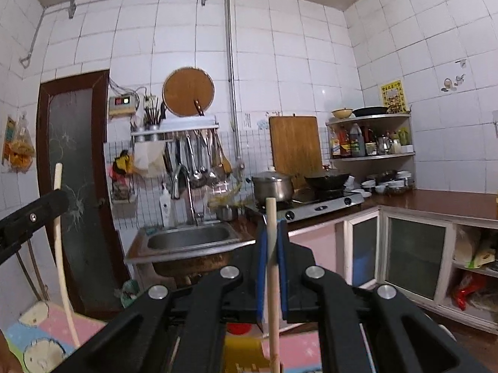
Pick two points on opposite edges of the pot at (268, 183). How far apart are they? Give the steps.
Physical size ≈ 22.5 cm
Edge pixels: (253, 189), (291, 183)
Apparent size = sqrt((291 - 253)^2 + (189 - 183)^2) = 38 px
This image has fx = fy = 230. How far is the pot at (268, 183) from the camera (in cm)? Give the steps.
Distance from the camera = focal length * physical size / apparent size = 230 * 22.5 / 38 = 136.2 cm
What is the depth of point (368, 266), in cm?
139.5
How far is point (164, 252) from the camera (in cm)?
93.0
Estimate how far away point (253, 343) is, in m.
0.223
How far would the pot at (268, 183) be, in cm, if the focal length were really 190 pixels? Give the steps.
Distance from the camera = focal length * physical size / apparent size = 190 * 22.5 / 38 = 112.5 cm
